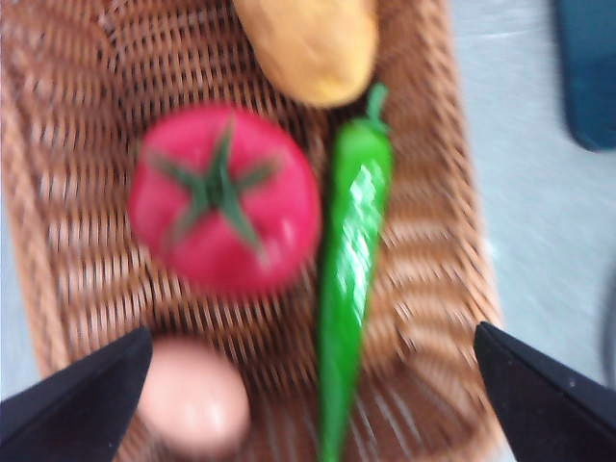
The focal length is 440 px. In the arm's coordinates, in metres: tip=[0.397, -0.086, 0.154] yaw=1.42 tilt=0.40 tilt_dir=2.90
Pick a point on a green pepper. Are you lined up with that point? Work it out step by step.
Green pepper: at (350, 250)
Where the gripper would land: (309, 293)
Error right in the picture: about 0.020 m
Error up in the picture: about 0.023 m
Picture right, in the arm's axes = (cos(yaw), sin(yaw)) = (cos(1.42), sin(1.42)) = (0.150, 0.989)
Picture up, in the arm's axes = (-sin(yaw), cos(yaw)) = (-0.989, 0.150)
Move = error right * picture right + error up * picture up = 0.020 * (0.150, 0.989) + 0.023 * (-0.989, 0.150) = (-0.020, 0.023) m
New position = tip + move = (0.397, -0.086) + (-0.020, 0.023) = (0.377, -0.063) m
Length of the move = sqrt((-0.020)^2 + 0.023^2) = 0.030 m
Lined up (within 0.02 m)? 0.030 >= 0.02, so no
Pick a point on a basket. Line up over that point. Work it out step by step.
Basket: at (423, 240)
Where the gripper would land: (309, 293)
Error right in the picture: about 0.055 m
Error up in the picture: about 0.029 m
Picture right, in the arm's axes = (cos(yaw), sin(yaw)) = (cos(1.42), sin(1.42)) = (0.150, 0.989)
Picture up, in the arm's axes = (-sin(yaw), cos(yaw)) = (-0.989, 0.150)
Move = error right * picture right + error up * picture up = 0.055 * (0.150, 0.989) + 0.029 * (-0.989, 0.150) = (-0.020, 0.059) m
New position = tip + move = (0.397, -0.086) + (-0.020, 0.059) = (0.377, -0.027) m
Length of the move = sqrt((-0.020)^2 + 0.059^2) = 0.062 m
Already lined up (within 0.02 m)? 0.062 >= 0.02, so no
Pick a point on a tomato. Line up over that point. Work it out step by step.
Tomato: at (223, 200)
Where the gripper would land: (309, 293)
Error right in the picture: about -0.034 m
Error up in the picture: about 0.043 m
Picture right, in the arm's axes = (cos(yaw), sin(yaw)) = (cos(1.42), sin(1.42)) = (0.150, 0.989)
Picture up, in the arm's axes = (-sin(yaw), cos(yaw)) = (-0.989, 0.150)
Move = error right * picture right + error up * picture up = -0.034 * (0.150, 0.989) + 0.043 * (-0.989, 0.150) = (-0.048, -0.027) m
New position = tip + move = (0.397, -0.086) + (-0.048, -0.027) = (0.349, -0.113) m
Length of the move = sqrt((-0.048)^2 + (-0.027)^2) = 0.055 m
Already lined up (within 0.02 m)? 0.055 >= 0.02, so no
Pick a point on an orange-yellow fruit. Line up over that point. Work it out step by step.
Orange-yellow fruit: at (310, 46)
Where the gripper would land: (309, 293)
Error right in the picture: about 0.000 m
Error up in the picture: about 0.112 m
Picture right, in the arm's axes = (cos(yaw), sin(yaw)) = (cos(1.42), sin(1.42)) = (0.150, 0.989)
Picture up, in the arm's axes = (-sin(yaw), cos(yaw)) = (-0.989, 0.150)
Move = error right * picture right + error up * picture up = 0.000 * (0.150, 0.989) + 0.112 * (-0.989, 0.150) = (-0.111, 0.017) m
New position = tip + move = (0.397, -0.086) + (-0.111, 0.017) = (0.286, -0.069) m
Length of the move = sqrt((-0.111)^2 + 0.017^2) = 0.112 m
Already lined up (within 0.02 m)? 0.112 >= 0.02, so no
